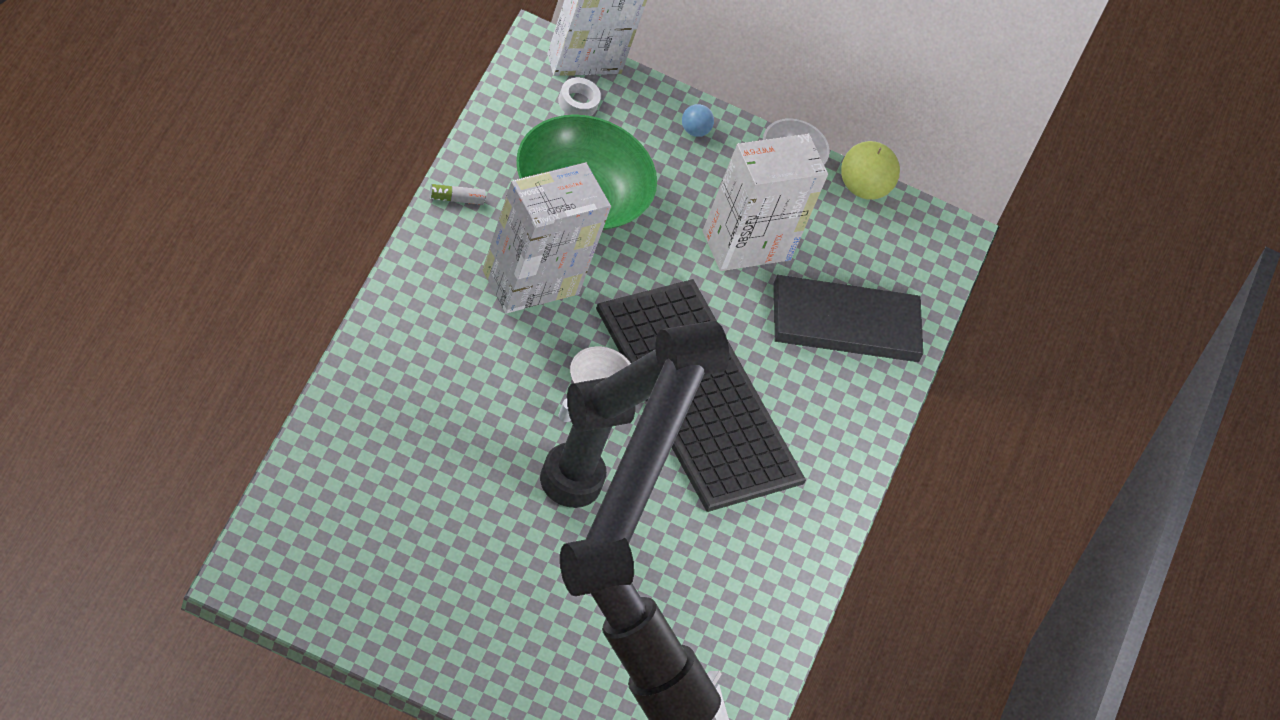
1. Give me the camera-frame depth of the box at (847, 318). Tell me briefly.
About 4.47m from the camera.
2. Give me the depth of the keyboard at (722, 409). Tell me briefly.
About 4.36m from the camera.
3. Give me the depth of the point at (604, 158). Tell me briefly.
About 4.54m from the camera.
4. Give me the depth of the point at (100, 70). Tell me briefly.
About 5.46m from the camera.
